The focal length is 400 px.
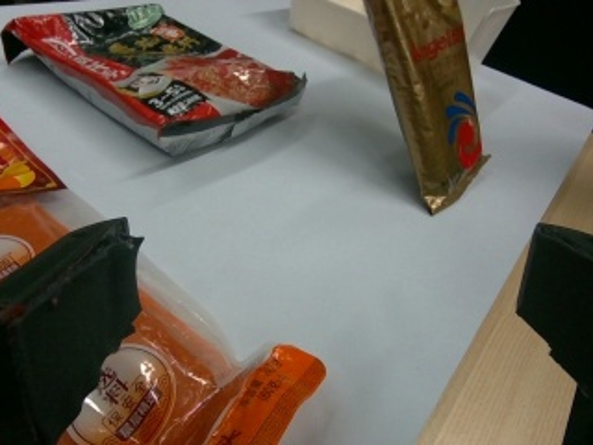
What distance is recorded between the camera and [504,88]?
50.6 cm

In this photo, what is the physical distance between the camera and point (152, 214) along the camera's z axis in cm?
22.4

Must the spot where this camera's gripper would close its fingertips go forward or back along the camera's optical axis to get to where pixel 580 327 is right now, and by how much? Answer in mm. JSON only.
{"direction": "back", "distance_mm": 40}

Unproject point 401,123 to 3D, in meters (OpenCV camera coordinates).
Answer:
(0.068, -0.065, 0.264)

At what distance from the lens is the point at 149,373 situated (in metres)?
0.137

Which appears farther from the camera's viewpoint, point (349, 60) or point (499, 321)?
point (349, 60)

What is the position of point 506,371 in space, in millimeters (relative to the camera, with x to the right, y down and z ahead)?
(115, 82, 221)

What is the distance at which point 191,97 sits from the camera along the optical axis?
25.0cm

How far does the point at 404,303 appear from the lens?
0.216 m

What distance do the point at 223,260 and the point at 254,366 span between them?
0.229 feet

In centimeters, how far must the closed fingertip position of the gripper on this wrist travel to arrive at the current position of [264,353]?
6.9

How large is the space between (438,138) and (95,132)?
0.230 m

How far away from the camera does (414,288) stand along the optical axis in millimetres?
225

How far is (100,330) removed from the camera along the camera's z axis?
74mm

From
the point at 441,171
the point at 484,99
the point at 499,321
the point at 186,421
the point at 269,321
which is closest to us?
the point at 186,421

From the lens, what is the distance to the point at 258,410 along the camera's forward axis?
136 mm

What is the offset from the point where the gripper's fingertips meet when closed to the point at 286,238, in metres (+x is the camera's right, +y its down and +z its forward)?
(-0.014, 0.001, 0.119)

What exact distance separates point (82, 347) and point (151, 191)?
181 mm

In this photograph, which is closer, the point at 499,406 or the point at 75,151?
the point at 499,406

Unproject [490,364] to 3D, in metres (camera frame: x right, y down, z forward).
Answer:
(0.107, 0.078, 0.222)

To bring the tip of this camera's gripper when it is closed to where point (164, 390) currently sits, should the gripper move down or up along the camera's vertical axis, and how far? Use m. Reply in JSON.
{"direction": "down", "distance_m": 0.049}

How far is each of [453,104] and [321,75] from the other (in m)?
0.177

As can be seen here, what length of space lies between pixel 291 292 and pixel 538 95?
0.478m

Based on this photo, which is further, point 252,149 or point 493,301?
point 252,149

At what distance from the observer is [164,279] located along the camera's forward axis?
19.4 centimetres

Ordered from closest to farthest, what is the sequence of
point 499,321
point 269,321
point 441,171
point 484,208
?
point 269,321 < point 499,321 < point 441,171 < point 484,208

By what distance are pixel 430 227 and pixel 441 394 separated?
117 millimetres
